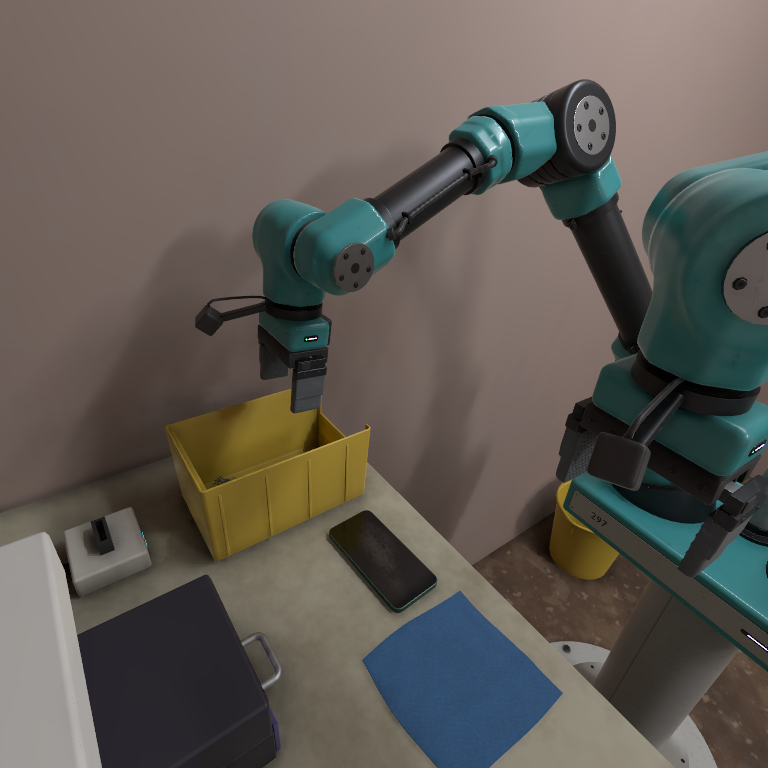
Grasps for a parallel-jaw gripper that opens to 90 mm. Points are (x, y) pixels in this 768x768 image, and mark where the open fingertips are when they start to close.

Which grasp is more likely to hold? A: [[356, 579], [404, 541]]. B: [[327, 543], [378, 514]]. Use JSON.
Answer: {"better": "A", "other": "off_balance"}

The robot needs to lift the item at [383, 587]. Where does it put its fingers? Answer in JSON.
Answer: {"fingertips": [[352, 575], [406, 542]]}

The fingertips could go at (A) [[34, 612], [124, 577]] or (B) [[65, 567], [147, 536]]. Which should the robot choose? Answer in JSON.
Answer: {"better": "B", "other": "finger_hits_object"}

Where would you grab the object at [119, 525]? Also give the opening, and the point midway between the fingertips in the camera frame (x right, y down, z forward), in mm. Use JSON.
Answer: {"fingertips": [[64, 565], [145, 532]], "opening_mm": 90, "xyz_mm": [-344, 204, 590]}

